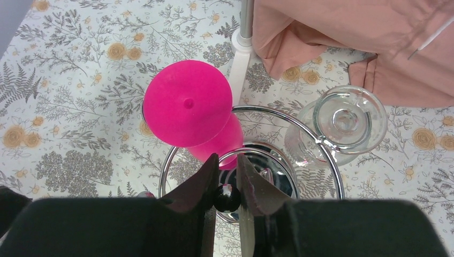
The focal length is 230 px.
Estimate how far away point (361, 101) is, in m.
0.181
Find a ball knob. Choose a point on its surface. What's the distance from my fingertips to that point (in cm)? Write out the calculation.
Where the fingertips would meet: at (228, 159), depth ≈ 14.9 cm
Ball knob: at (227, 195), depth ≈ 10.7 cm
Forward = object depth − fingertip depth = 10.7 − 14.9 = -4.2 cm
Right of the fingertips ≈ 0.0 cm
Down from the fingertips ≈ 1.2 cm
Total distance = √(forward² + right² + down²) = √((-4.2)² + 0.0² + 1.2²) = 4.4 cm
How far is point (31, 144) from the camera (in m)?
0.452
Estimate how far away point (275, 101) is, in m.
0.435
